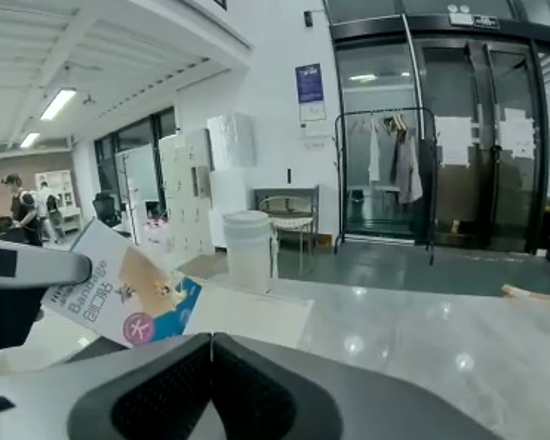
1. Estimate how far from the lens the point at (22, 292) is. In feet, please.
About 0.3 feet.
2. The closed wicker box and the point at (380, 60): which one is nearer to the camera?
I'd need a view that shows the closed wicker box, and this one doesn't.
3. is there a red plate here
No.
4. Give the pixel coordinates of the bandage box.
(123, 295)
